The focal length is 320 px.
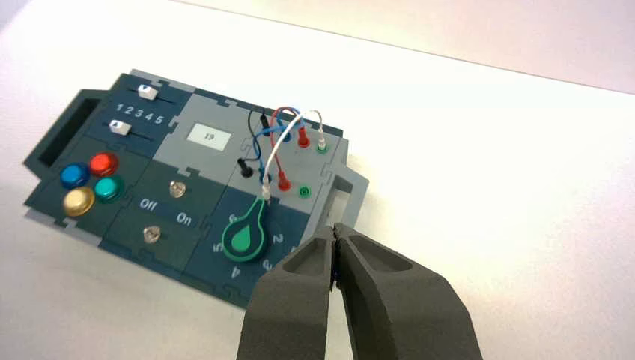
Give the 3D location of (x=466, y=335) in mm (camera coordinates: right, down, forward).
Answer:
(33, 35, 70)

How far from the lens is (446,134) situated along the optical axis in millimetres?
463

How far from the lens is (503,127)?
46.4 centimetres

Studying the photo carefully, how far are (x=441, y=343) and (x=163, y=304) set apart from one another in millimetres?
409

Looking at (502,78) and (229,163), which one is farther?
(502,78)

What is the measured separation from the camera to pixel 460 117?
0.474 m

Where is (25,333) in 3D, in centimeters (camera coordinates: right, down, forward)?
(-35.8, 19.1, 39.0)

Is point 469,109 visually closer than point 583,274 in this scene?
No

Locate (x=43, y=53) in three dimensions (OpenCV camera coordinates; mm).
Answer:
(-492, -224, 569)

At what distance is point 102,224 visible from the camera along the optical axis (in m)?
0.348

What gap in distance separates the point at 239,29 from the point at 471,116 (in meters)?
0.418

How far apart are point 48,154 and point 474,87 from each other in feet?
1.961

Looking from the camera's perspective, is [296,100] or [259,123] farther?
[296,100]

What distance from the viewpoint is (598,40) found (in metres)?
0.420

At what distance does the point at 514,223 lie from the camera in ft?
1.341

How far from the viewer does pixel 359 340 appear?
4.14 inches

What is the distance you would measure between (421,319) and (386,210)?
36.1 cm

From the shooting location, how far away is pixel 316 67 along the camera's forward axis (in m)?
0.524

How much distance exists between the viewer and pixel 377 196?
43.3 centimetres

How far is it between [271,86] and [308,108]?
0.075 m

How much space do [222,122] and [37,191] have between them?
0.228 meters
